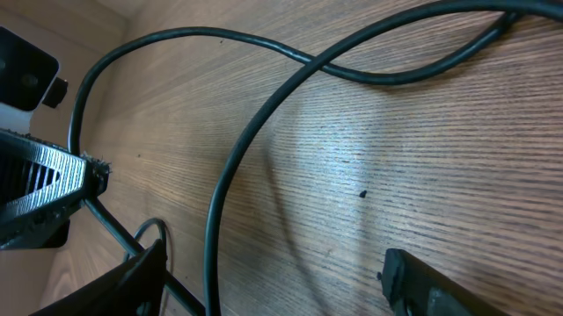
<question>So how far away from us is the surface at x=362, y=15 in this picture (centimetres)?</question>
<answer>16.7 centimetres.</answer>
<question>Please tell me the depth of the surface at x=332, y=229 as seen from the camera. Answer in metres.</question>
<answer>0.146 metres.</answer>
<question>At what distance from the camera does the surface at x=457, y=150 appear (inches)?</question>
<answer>4.5 inches.</answer>
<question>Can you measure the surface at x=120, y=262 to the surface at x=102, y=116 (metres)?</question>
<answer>0.413 metres.</answer>
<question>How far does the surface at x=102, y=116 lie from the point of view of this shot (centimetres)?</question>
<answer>63.1 centimetres.</answer>
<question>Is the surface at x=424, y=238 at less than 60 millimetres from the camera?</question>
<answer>No.</answer>
